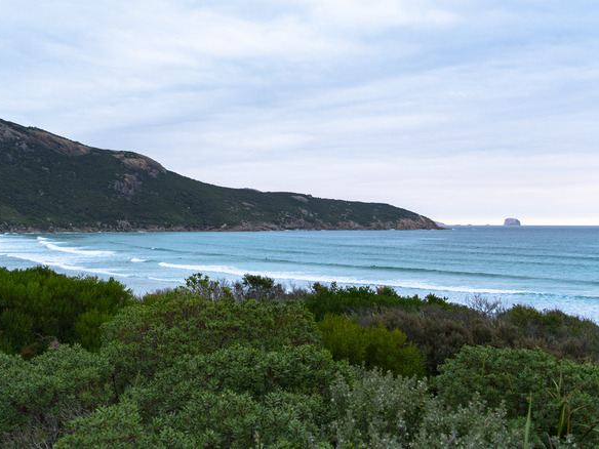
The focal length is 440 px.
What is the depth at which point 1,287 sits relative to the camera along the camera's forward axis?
659 centimetres

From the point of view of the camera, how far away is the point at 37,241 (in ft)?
227

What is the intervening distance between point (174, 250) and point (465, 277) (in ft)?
124

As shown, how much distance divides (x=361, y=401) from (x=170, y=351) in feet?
5.95

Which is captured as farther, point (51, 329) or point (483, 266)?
point (483, 266)

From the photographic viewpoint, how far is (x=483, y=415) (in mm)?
2797

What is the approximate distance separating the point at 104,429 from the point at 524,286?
33.3 m

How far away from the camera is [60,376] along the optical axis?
337 cm

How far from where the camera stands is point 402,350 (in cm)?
525

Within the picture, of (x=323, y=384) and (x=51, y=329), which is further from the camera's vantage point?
(x=51, y=329)

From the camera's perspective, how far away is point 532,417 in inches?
116

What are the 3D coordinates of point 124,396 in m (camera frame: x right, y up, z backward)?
(-1.20, -1.18, -3.05)

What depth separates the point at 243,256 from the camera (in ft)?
169

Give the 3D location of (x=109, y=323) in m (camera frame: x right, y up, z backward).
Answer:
(-2.09, -1.09, -4.91)

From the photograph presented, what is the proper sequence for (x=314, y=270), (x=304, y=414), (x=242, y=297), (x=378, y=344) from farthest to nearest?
(x=314, y=270) > (x=242, y=297) > (x=378, y=344) > (x=304, y=414)

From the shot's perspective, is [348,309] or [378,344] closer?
[378,344]

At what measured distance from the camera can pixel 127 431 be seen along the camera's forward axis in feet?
7.30

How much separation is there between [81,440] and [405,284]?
30413 millimetres

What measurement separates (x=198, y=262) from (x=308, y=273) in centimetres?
1257

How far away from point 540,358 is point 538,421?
0.68m

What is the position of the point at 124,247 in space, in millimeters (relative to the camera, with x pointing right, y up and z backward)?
(-24218, -3235, -61719)

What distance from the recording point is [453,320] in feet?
25.0

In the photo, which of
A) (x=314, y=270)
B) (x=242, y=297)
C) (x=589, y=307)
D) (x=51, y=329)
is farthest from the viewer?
(x=314, y=270)
